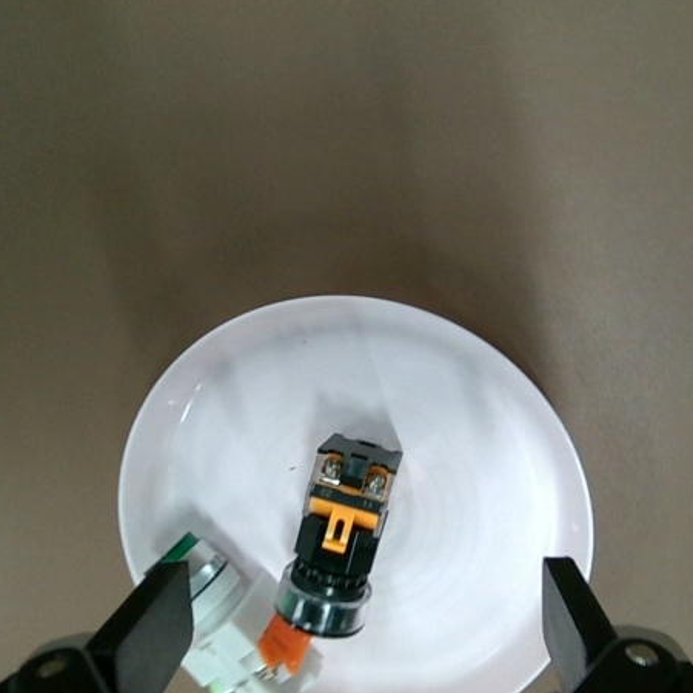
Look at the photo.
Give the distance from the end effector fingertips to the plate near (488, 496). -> approx. 8.1 cm
